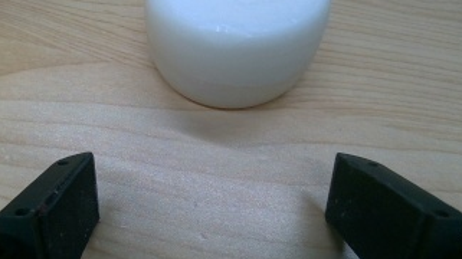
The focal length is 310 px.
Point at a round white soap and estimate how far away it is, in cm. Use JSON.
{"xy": [235, 36], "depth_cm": 9.4}
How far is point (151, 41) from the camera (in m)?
0.112
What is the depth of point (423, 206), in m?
0.062
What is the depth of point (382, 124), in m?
0.121
